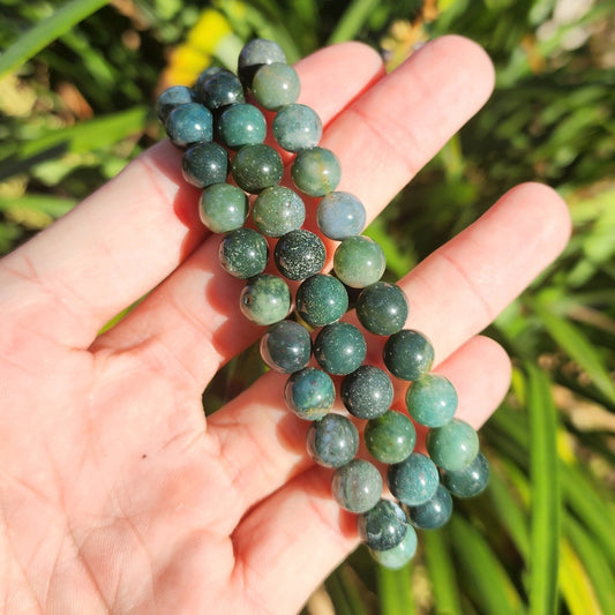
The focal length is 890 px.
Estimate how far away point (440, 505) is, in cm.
14.0
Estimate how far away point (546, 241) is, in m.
0.15
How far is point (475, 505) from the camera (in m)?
0.17
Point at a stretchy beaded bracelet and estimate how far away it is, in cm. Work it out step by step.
Location: (324, 302)
Opposite edges: (214, 67), (426, 529)
Size in the image = √((426 - 214)² + (529 - 67)²) = 508 px
Actual size ≈ 7.9 cm
Depth = focal length × actual size / size in the image = 890 × 7.9 / 508 = 13.8 cm
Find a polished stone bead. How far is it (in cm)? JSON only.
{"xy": [332, 441], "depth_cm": 13.3}
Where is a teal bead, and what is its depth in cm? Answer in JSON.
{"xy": [357, 486], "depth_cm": 13.4}
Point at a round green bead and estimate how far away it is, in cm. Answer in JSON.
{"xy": [452, 444], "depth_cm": 13.9}
